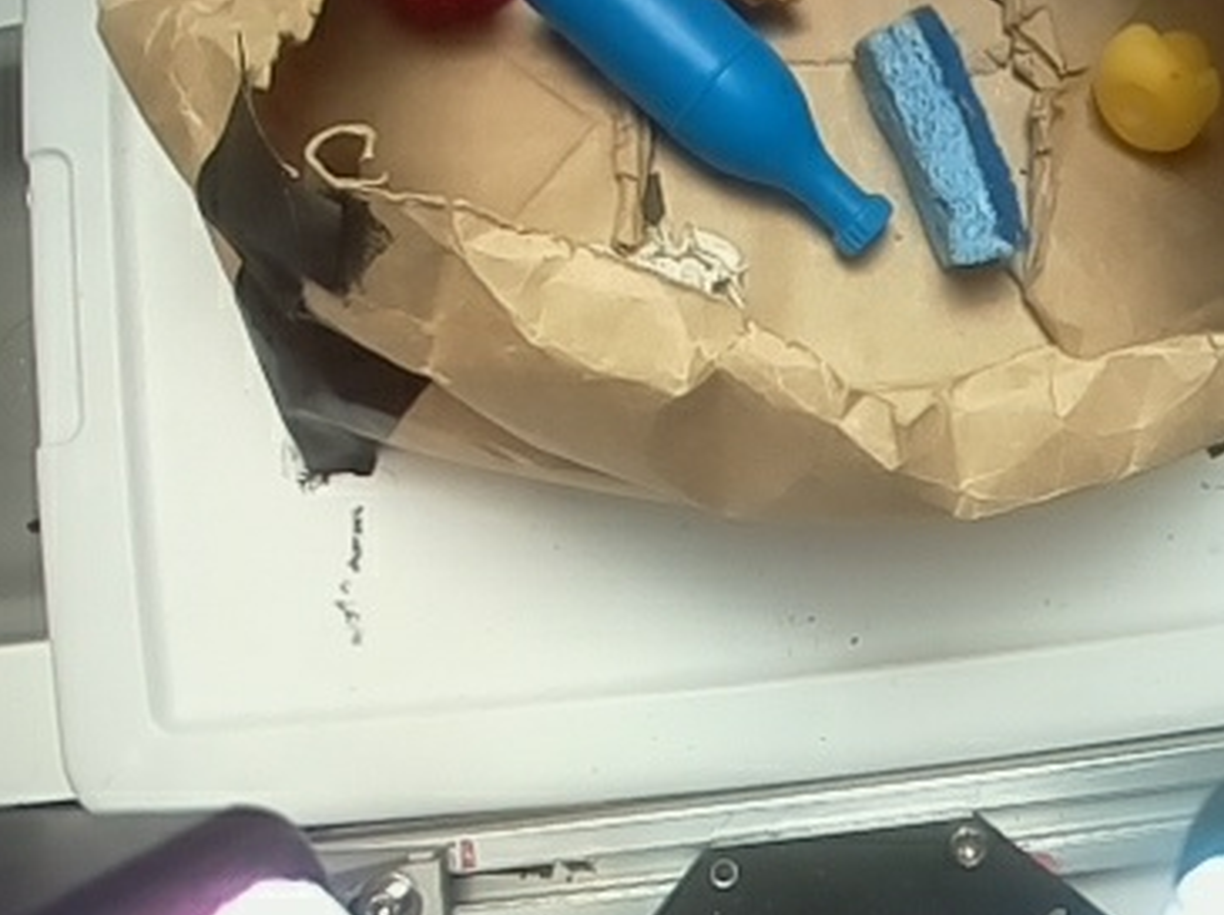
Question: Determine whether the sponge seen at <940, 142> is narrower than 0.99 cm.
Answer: no

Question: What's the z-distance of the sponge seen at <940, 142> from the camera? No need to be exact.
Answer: ~27 cm

